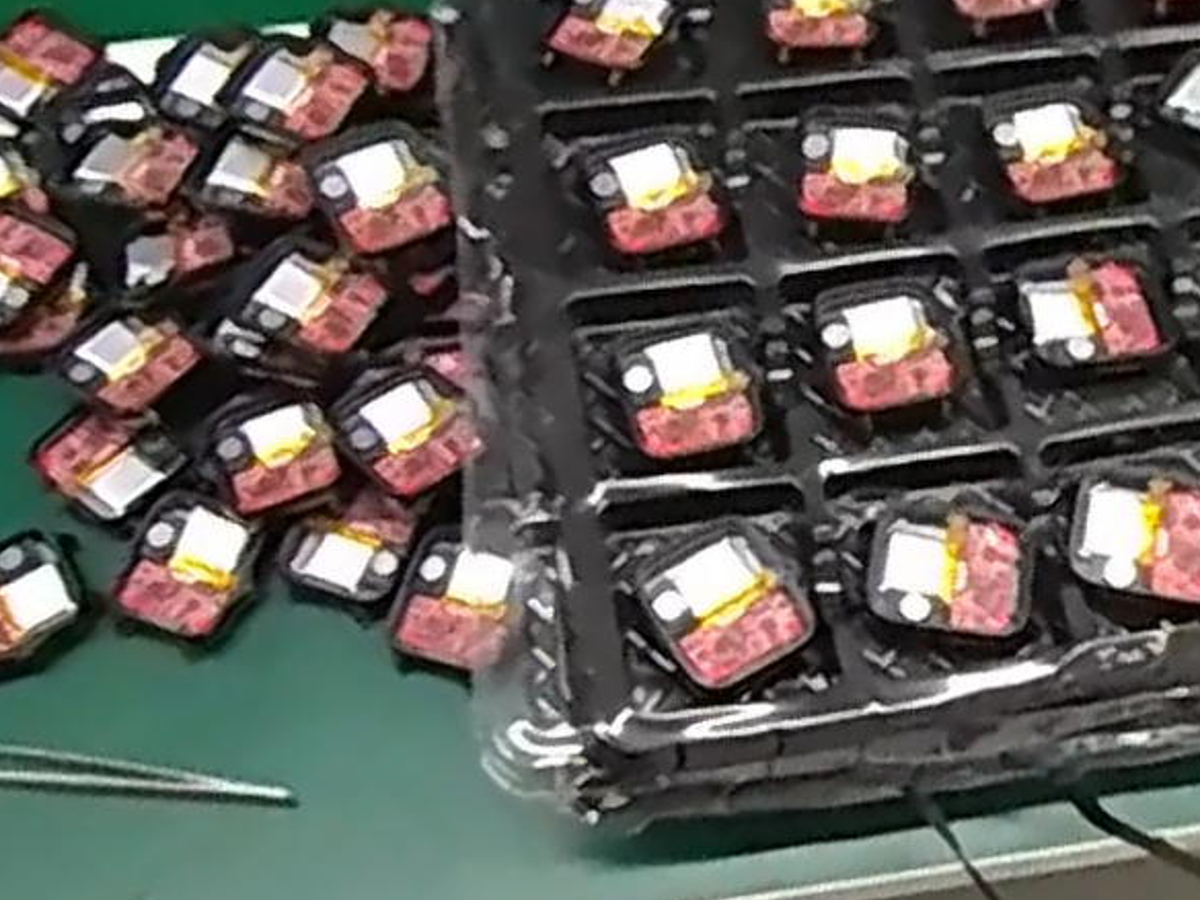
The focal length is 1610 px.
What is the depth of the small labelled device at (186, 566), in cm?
47.7
